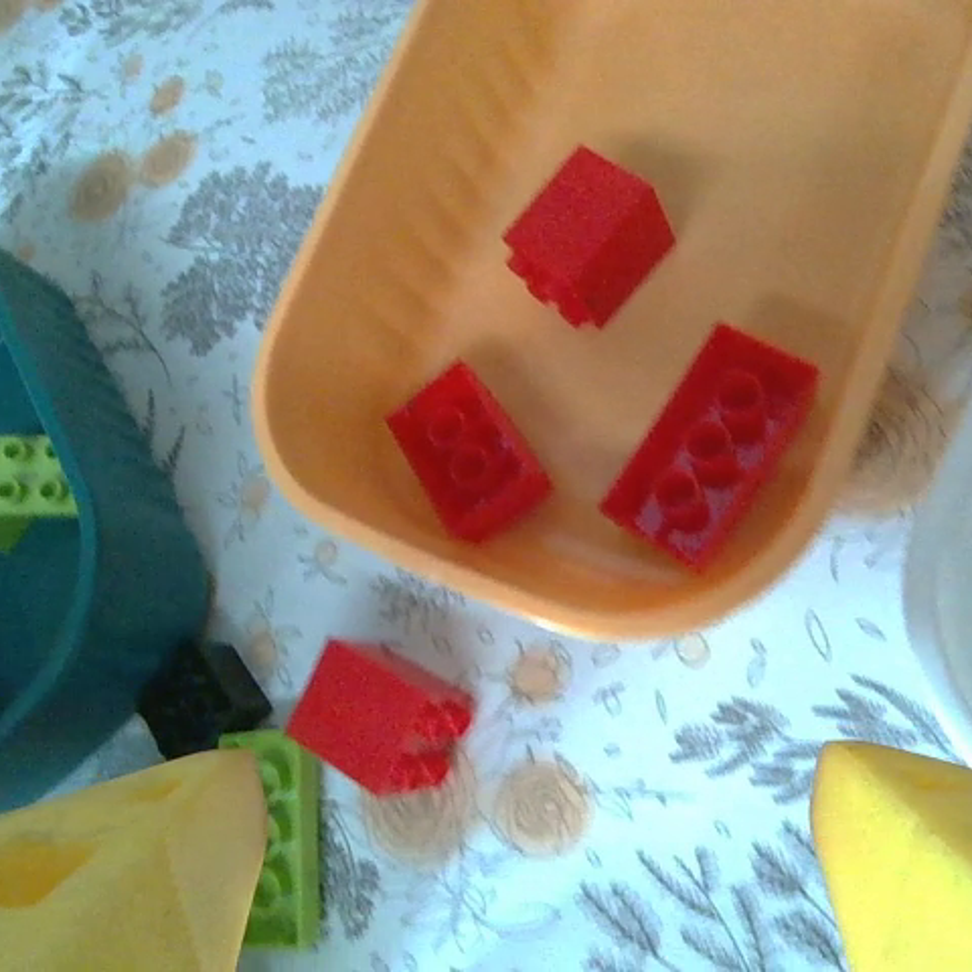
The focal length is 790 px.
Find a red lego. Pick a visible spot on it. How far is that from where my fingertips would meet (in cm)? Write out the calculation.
Where the fingertips would meet: at (538, 786), depth ≈ 9.3 cm
Red lego: at (588, 241), depth ≈ 23.3 cm
Ahead = object depth - fingertip depth = 23.3 - 9.3 = 14.0 cm
Right of the fingertips ≈ 1.6 cm
Down from the fingertips ≈ -10.7 cm
Total distance = √(ahead² + right² + down²) = √(14.0² + 1.6² + (-10.7)²) = 17.7 cm
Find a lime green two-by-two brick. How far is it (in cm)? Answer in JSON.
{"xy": [7, 484], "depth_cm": 30.6}
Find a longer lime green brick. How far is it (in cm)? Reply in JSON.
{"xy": [286, 902], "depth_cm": 24.1}
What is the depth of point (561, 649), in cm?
24.3
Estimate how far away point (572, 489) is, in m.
0.251
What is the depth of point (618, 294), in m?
0.254
